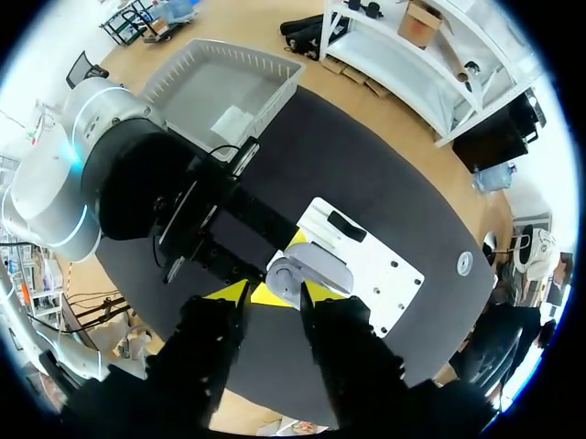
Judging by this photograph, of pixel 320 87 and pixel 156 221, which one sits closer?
pixel 156 221

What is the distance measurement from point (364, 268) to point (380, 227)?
8.3cm

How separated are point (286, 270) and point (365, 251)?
25.7 centimetres

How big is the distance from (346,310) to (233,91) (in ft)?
1.50

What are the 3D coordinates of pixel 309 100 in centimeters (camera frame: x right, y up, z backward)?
(6.0, 24.2, -35.9)

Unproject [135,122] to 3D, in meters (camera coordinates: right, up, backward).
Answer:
(-0.078, 0.049, -0.072)

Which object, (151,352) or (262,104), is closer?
(262,104)

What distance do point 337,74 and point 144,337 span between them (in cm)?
272.6

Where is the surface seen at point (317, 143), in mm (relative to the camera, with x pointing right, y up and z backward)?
(68, 135, -350)

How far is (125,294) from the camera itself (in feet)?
1.11

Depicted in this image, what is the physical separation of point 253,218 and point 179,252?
60 mm

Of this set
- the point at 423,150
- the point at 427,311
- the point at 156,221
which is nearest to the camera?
the point at 156,221

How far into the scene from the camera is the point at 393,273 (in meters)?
0.32

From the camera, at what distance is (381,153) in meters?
0.34

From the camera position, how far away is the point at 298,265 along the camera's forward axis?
4.43 inches

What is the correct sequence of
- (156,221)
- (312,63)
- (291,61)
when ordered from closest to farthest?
(156,221) → (291,61) → (312,63)

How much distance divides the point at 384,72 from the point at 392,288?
57.73 inches

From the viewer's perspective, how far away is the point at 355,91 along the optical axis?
3.733ft

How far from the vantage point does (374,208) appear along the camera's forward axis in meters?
0.34

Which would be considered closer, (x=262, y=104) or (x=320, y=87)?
(x=262, y=104)

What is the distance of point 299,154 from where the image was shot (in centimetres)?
34.9

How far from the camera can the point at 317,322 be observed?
0.08 metres

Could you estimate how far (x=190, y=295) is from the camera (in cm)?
33.5
